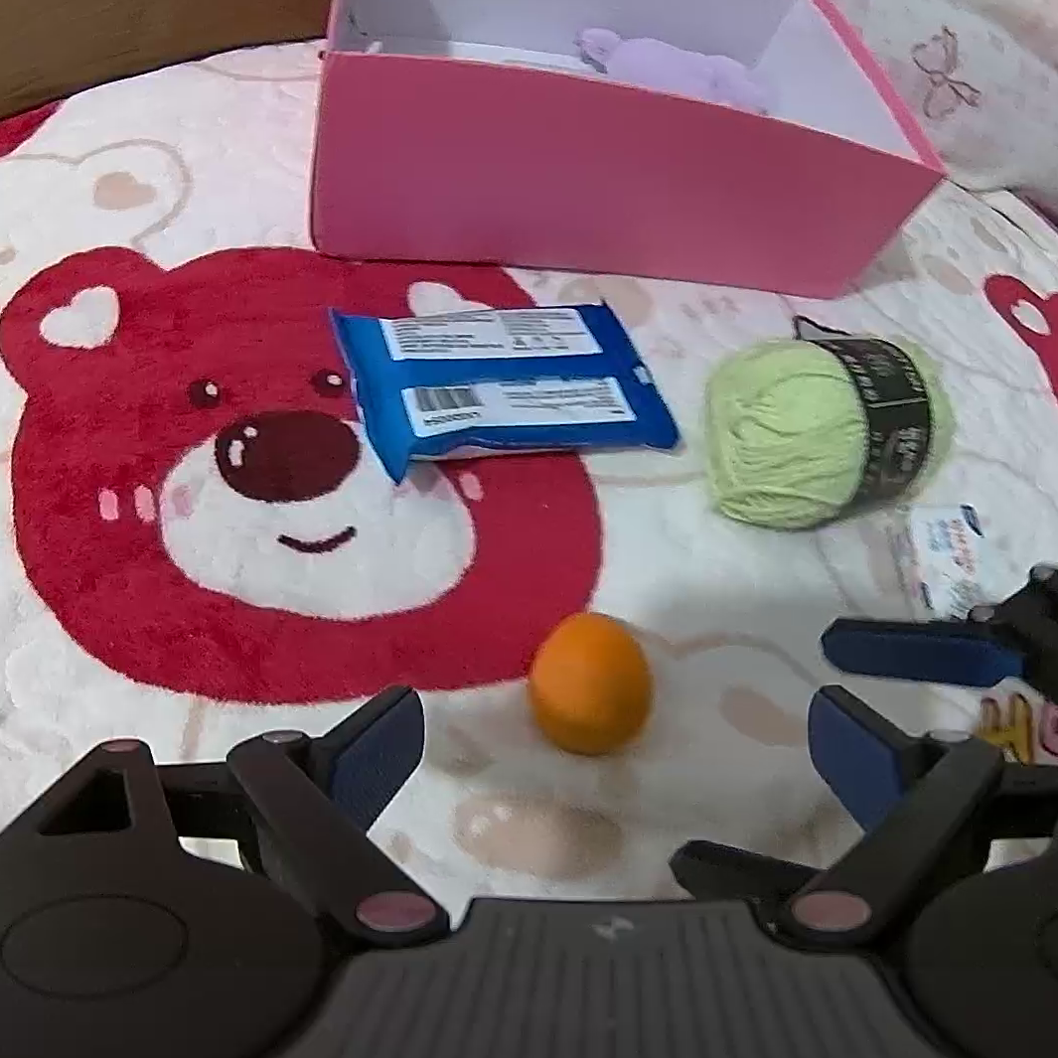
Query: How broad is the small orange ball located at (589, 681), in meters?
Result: Approximately 0.042 meters.
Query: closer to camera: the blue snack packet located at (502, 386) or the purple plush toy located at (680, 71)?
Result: The blue snack packet.
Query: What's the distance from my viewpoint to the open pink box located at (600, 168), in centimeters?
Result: Approximately 27.9 centimeters.
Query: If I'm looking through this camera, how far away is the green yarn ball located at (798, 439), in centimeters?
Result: Approximately 25.9 centimeters.
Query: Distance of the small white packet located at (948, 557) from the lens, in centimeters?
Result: Approximately 30.9 centimeters.
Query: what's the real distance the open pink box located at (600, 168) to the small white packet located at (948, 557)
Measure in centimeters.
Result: Approximately 22.6 centimeters.
